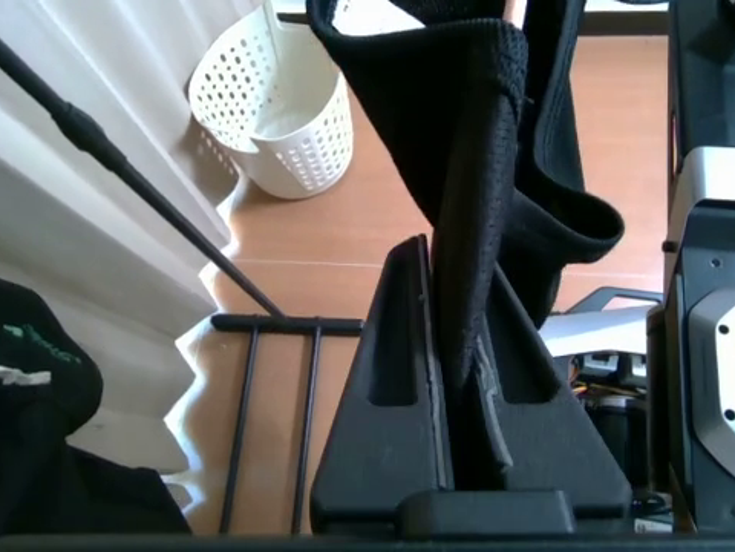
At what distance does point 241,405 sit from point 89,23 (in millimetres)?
844

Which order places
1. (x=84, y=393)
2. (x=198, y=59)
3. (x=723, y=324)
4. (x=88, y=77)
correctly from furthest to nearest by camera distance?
(x=198, y=59)
(x=88, y=77)
(x=84, y=393)
(x=723, y=324)

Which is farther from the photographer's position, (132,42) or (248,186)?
(248,186)

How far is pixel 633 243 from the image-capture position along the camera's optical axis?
48.51 inches

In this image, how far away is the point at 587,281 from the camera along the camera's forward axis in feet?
4.009

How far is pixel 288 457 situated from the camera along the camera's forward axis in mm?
1186

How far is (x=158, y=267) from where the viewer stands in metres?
1.052

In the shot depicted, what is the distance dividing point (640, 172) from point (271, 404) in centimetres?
114.5

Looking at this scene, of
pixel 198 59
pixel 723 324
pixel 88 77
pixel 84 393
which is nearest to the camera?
pixel 723 324

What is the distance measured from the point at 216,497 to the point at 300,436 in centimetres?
23.5

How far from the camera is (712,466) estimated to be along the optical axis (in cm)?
33.0

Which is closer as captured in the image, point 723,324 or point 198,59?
point 723,324

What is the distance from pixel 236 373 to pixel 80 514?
34.61 inches

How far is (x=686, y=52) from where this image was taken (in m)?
0.430

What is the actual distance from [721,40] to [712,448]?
348 millimetres

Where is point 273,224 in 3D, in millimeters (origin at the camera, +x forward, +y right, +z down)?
(1473, -272, -150)

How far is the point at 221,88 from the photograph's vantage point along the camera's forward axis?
1315 mm

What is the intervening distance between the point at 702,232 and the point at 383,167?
113.8 centimetres

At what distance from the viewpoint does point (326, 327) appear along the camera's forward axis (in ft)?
4.215

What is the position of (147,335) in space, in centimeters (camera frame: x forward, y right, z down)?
(115.7, -49.4, 13.3)

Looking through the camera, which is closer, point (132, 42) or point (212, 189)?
point (132, 42)

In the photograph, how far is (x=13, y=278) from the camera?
2.578 feet

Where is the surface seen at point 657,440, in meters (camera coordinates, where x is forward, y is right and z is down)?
(0.406, 0.247, 0.140)
